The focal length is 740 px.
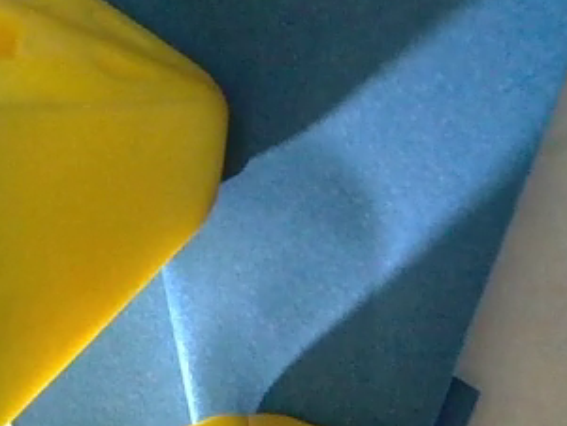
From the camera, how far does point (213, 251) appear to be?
0.282 feet

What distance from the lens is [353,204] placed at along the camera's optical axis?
0.076m

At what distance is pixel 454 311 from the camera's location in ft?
0.247

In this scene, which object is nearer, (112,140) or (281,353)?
(112,140)

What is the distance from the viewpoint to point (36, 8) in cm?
6.6

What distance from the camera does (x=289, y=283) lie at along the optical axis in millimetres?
82

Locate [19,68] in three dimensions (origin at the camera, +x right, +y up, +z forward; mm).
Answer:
(-20, 11, 54)

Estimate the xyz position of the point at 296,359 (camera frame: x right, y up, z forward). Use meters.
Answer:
(0.001, -0.017, 0.085)

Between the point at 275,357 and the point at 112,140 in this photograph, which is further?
the point at 275,357

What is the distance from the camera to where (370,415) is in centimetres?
8.4

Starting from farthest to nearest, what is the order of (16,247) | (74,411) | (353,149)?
(74,411) → (353,149) → (16,247)

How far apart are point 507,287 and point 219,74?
0.119 ft

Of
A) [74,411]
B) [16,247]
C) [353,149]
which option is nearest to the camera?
[16,247]

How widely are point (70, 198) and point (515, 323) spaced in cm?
4.5

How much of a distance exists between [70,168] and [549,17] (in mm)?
41

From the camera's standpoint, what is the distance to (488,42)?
0.214 ft

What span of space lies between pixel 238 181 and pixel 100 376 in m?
0.041

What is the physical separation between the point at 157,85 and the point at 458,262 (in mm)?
34

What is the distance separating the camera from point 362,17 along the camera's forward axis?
6.9 centimetres

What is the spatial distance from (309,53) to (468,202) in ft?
0.069

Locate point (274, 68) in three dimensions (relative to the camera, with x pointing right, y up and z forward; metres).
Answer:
(-0.001, 0.015, 0.075)

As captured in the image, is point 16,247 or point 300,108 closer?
point 16,247

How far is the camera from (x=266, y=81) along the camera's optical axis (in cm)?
7.6
